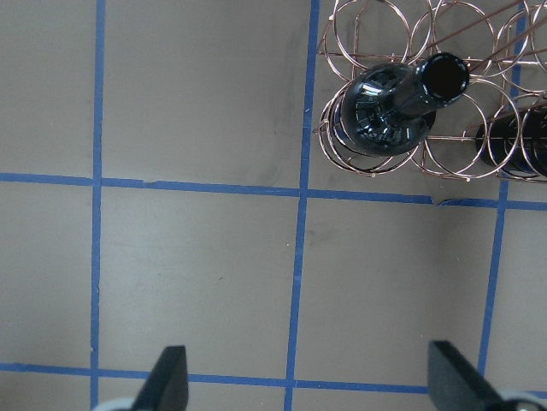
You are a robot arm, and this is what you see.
I want to know how far the point at column 360, row 259 is from the camera. Report lengths in m. From where the picture was taken, the point at column 360, row 259 is about 0.478 meters away.
Can you see whether the point at column 120, row 62 or the point at column 172, row 366 is farther from the camera? Looking at the point at column 120, row 62 and the point at column 172, row 366, the one further back is the point at column 120, row 62.
Guess how far the point at column 526, row 60 is from the lens. Report lengths in m. Measured from the camera, the point at column 526, row 60 is 0.456 meters away.
the depth at the point at column 102, row 395 in m? The scene depth at the point at column 102, row 395 is 0.497 meters.
Work out how far the point at column 337, row 223 is from the camera's viewpoint. Report lengths in m. The z-distance from the camera to the point at column 337, row 223 is 0.474 meters.
